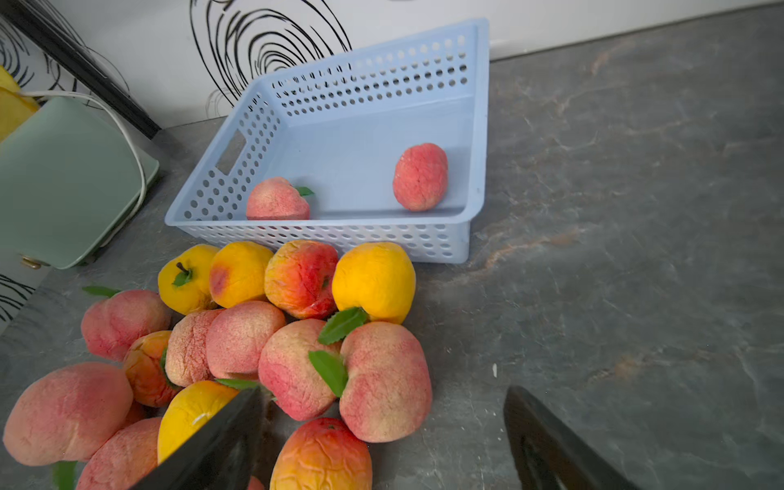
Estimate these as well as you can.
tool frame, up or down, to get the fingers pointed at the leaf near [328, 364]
down
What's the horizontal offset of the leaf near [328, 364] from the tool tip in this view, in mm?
36 millimetres left
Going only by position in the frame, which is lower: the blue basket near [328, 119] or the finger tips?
the finger tips
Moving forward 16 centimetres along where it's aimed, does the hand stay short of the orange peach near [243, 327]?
no
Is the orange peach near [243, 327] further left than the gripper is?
yes
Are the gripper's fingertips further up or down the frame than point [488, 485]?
up
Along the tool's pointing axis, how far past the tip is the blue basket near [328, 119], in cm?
41.7 centimetres
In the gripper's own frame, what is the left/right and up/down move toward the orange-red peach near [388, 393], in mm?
2 millimetres right; 65 millimetres down
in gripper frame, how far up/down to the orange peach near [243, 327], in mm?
67 millimetres down
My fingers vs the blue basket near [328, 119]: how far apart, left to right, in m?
0.094 metres left
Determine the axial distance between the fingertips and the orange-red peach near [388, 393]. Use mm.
50 millimetres
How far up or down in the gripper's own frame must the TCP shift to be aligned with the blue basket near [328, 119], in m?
0.057 metres up
